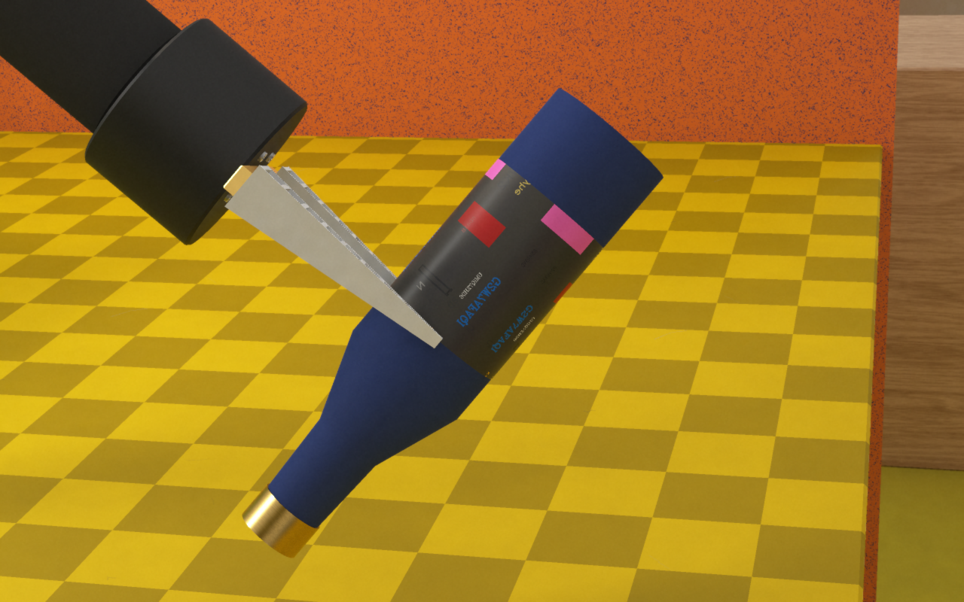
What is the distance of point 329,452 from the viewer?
72.7 cm

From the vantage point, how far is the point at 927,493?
2502mm

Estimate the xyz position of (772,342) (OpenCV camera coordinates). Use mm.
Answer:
(186, 26, 1088)

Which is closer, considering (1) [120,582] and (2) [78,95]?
(2) [78,95]

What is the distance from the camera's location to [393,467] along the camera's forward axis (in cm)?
93.2

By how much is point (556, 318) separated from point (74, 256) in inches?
16.25

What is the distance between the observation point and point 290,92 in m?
0.720

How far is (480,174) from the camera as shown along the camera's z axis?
59.23 inches

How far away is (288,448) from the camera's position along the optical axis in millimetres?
962

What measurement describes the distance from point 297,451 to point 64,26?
0.671 ft

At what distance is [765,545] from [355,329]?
9.48 inches

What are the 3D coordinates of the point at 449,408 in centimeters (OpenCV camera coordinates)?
(-1.4, 4.6, 72.3)

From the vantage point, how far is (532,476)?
914mm

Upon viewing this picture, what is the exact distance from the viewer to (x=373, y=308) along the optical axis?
2.404 ft

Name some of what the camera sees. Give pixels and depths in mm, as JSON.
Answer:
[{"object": "bottle", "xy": [467, 304], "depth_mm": 709}]

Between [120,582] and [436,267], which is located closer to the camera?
[436,267]

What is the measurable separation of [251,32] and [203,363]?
2.070 feet
